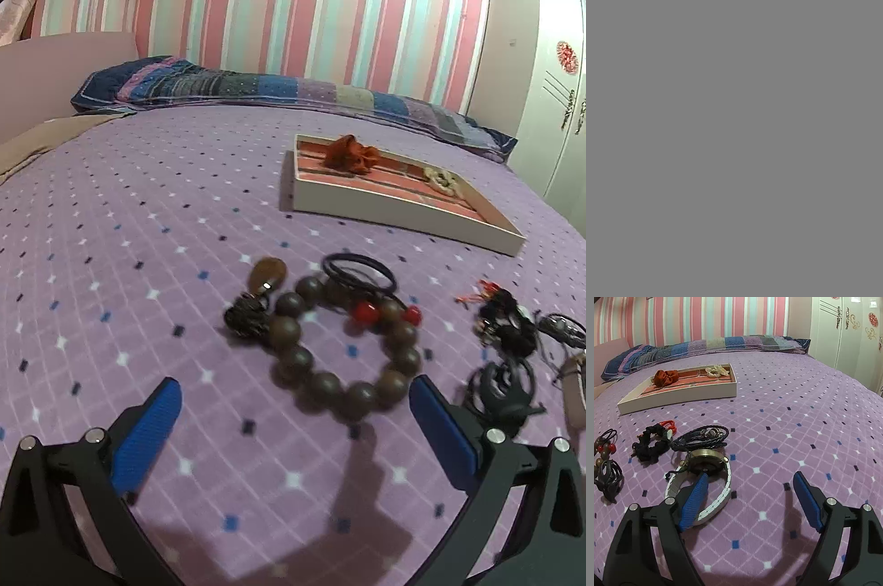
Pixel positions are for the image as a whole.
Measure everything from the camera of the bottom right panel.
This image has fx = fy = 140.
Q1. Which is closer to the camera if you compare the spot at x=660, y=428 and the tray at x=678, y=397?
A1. spot at x=660, y=428

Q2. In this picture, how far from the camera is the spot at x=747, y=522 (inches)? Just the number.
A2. 4.3

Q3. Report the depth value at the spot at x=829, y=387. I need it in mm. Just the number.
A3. 358

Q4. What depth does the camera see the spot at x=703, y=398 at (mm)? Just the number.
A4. 284

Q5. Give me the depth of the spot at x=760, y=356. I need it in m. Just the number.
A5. 0.747

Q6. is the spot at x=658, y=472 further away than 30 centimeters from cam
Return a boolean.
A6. False

